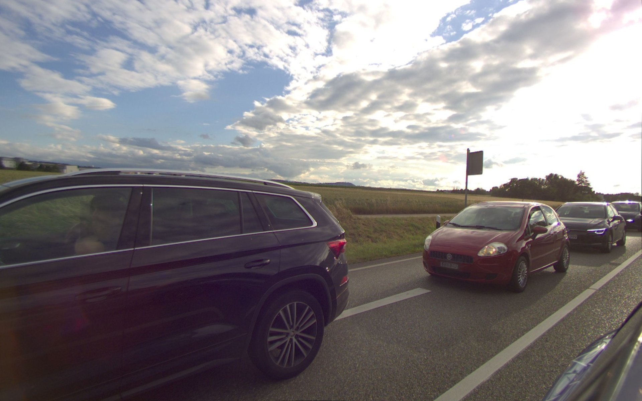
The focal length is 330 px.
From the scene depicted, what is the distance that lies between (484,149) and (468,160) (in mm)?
900

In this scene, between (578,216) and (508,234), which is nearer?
(508,234)

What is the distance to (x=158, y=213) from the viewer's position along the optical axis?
92.8 inches

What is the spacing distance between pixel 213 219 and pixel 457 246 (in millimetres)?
4358

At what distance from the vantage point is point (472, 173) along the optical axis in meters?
15.0

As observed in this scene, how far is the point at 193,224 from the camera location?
243 centimetres

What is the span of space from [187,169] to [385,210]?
19.9 metres

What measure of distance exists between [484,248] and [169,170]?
4.93 meters

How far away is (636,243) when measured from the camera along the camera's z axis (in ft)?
37.7

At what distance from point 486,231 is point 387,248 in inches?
179

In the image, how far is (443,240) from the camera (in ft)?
19.3

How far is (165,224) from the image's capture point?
2217 millimetres

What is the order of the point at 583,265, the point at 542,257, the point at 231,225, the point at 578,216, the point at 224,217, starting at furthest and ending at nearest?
1. the point at 578,216
2. the point at 583,265
3. the point at 542,257
4. the point at 224,217
5. the point at 231,225

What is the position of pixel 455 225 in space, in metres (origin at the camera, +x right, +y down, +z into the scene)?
(2.63, 0.53, 6.30)

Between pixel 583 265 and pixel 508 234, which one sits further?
pixel 583 265

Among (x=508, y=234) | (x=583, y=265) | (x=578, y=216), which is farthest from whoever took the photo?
(x=578, y=216)

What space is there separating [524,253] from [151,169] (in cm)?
573

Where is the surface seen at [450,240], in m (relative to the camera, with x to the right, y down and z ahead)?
(2.33, 0.73, 5.79)

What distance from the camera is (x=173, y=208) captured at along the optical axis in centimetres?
242

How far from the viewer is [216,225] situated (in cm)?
275

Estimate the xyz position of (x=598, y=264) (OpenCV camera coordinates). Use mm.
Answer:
(6542, 1521, 7709)

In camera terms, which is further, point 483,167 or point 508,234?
point 483,167

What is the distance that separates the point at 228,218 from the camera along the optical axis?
2713 mm
